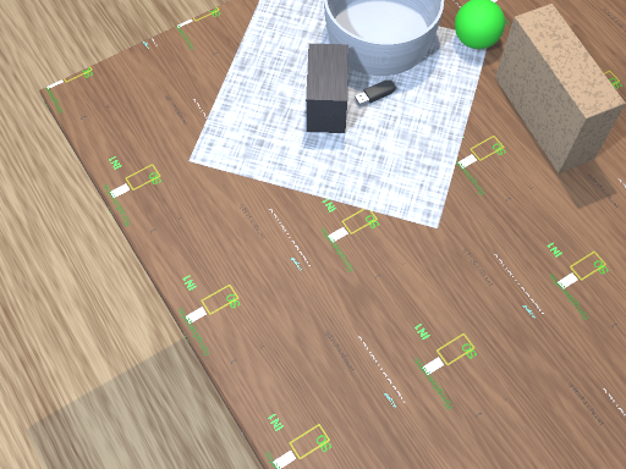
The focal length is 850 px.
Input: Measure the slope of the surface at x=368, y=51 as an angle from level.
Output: 86°
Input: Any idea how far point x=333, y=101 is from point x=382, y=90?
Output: 8.9 centimetres
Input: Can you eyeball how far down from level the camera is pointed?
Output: 63°
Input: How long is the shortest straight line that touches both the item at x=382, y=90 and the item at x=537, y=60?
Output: 11.6 centimetres
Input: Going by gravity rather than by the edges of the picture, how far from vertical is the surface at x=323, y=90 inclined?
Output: 90°
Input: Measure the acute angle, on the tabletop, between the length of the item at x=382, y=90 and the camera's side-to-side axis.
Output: 28°
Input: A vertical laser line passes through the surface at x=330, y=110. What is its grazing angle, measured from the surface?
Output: 0°
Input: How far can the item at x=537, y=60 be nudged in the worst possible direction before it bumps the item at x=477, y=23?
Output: 2.9 centimetres
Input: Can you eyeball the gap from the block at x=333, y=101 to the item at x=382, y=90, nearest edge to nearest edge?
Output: 0.9 centimetres
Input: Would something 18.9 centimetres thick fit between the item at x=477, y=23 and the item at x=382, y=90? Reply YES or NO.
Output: NO
